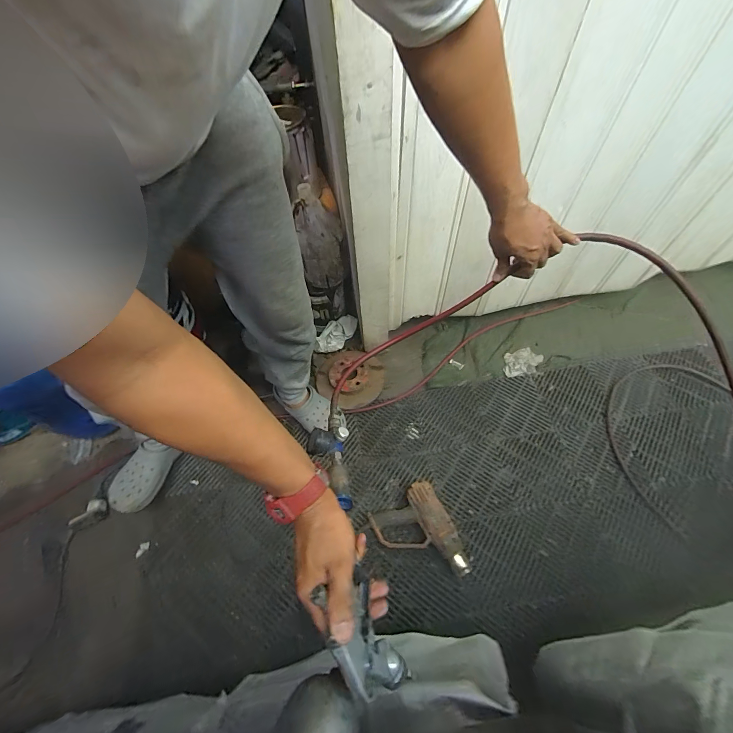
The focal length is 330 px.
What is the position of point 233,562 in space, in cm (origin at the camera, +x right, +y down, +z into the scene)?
(-35.0, 51.6, 86.6)

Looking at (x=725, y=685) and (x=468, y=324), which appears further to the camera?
(x=468, y=324)

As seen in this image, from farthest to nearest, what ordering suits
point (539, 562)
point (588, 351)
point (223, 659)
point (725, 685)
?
point (588, 351)
point (539, 562)
point (223, 659)
point (725, 685)

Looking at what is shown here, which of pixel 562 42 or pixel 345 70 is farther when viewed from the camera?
pixel 562 42

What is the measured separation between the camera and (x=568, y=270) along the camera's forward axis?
1080 millimetres

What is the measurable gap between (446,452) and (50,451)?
4.150 feet

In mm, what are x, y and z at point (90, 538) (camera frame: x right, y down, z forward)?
(-761, 473, 910)

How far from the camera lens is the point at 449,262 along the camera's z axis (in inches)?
37.35

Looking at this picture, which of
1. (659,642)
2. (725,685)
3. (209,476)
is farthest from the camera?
(209,476)

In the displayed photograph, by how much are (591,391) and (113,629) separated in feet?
4.834

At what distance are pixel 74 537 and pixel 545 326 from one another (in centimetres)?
159.6

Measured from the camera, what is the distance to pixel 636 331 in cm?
117.6

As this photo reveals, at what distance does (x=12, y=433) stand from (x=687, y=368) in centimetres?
217.2

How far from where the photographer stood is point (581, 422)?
100.9 cm

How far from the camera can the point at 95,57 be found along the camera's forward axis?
17.1cm

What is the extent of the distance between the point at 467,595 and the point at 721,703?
0.499m

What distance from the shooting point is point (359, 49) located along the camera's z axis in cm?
48.5

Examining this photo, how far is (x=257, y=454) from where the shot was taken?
0.329 metres

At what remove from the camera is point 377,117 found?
0.558 m

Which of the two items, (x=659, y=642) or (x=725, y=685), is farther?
(x=659, y=642)

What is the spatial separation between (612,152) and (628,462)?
2.640 ft

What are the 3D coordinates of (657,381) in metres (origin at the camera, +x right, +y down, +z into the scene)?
(0.944, 0.048, 1.071)

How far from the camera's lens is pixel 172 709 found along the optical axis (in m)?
0.579
